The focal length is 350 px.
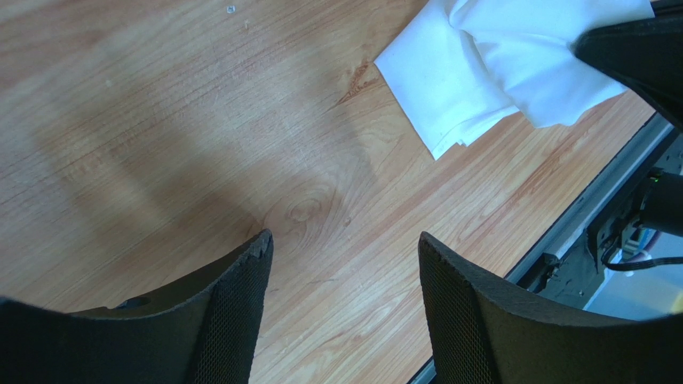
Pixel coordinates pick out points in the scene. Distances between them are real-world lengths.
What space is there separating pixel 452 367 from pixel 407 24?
146 millimetres

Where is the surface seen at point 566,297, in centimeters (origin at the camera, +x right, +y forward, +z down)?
(22.6, 35.2, 10.5)

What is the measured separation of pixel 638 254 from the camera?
0.402 metres

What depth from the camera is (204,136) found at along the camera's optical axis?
0.129 meters

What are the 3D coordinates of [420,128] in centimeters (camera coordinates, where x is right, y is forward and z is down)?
(4.0, 18.5, -3.6)

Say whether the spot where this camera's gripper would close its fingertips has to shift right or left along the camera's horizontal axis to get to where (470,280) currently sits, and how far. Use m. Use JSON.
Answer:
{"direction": "right", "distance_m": 0.034}

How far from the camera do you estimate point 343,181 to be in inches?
6.67

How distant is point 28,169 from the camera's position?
0.342 feet

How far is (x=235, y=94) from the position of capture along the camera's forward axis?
0.131m

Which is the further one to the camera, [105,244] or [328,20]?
[328,20]

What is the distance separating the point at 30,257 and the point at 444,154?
0.189 meters

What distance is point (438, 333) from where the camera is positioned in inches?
4.51

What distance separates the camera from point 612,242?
1.206 ft

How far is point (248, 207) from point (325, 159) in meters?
0.041

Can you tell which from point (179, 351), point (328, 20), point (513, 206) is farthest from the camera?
point (513, 206)

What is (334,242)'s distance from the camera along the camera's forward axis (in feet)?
0.579

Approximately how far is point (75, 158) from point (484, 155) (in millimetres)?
210

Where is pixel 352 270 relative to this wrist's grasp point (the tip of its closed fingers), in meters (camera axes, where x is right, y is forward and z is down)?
(0.004, 0.039, 0.022)

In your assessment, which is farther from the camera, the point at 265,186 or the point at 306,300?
the point at 306,300

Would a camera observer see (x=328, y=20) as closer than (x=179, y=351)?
No

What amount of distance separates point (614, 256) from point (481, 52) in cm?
35.5

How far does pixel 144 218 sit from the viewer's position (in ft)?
0.411

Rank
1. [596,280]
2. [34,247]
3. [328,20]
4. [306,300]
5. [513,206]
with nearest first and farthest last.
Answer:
1. [34,247]
2. [328,20]
3. [306,300]
4. [513,206]
5. [596,280]

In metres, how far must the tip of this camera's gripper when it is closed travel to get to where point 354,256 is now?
0.040

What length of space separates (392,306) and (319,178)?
10.3cm

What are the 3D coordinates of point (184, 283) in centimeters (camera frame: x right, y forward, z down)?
(-4.2, 8.9, 2.3)

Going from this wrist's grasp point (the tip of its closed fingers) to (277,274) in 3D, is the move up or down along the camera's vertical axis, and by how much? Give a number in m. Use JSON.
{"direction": "down", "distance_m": 0.018}
